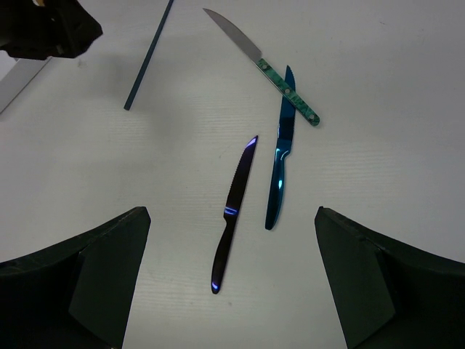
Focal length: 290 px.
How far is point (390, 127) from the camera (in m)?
0.34
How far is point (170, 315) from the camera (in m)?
0.39
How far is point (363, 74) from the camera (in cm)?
35.4
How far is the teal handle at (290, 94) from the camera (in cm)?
38.4
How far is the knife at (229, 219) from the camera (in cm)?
38.3
